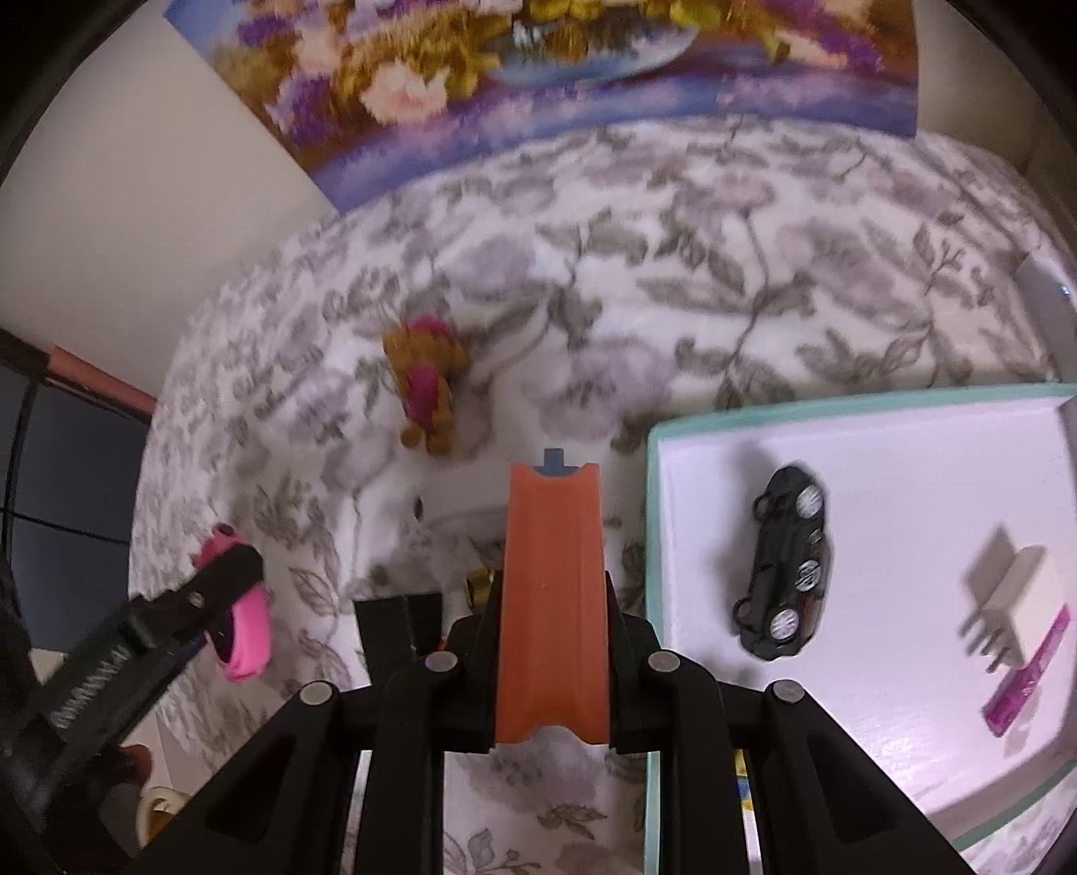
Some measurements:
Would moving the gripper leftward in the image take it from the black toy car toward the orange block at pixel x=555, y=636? yes
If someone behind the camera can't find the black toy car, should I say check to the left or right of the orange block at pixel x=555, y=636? right
